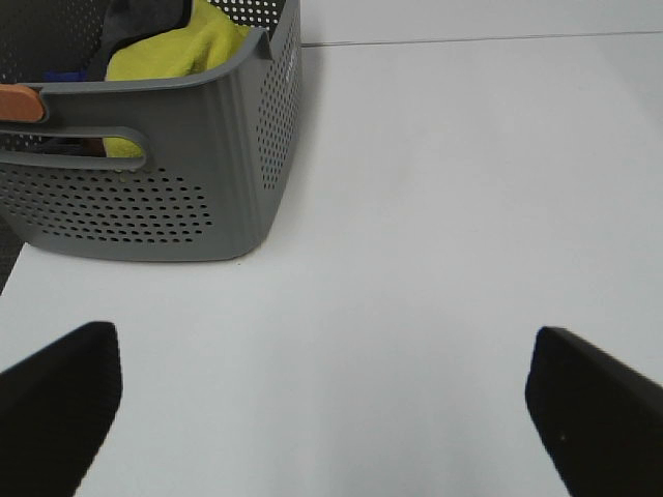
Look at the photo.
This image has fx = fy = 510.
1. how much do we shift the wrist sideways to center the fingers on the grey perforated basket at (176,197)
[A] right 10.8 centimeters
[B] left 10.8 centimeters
B
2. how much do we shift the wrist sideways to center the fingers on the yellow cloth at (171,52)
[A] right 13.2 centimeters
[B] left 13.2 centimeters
B
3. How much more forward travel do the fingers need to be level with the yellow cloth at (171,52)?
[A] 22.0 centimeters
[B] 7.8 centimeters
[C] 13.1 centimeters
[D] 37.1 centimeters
D
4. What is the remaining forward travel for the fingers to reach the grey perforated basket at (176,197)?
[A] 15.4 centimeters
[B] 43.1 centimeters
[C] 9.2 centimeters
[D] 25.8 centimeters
D
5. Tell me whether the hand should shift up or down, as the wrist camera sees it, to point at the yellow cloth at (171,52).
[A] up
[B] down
A
